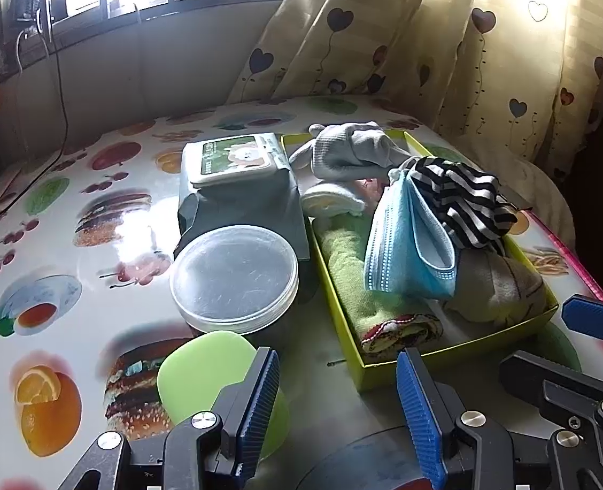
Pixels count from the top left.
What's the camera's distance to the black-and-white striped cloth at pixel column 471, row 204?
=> Roughly 18.2 cm
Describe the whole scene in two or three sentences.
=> A robot gripper with blue-lined fingers reaches over a table covered in a food-patterned cloth. A yellow-green open box holds rolled fabric items and a light blue face mask, and beside it are a soft pack, a round container with a translucent lid and a smooth light green object. A window and a curtain printed with heart balloons are in the background.
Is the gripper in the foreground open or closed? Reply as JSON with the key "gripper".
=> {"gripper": "open"}
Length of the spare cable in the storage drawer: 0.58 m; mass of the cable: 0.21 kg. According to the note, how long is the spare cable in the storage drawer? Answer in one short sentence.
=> The spare cable is 0.58 m long.
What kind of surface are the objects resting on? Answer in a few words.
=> A table with a food-print cover
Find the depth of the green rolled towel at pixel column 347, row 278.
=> Roughly 19.1 cm
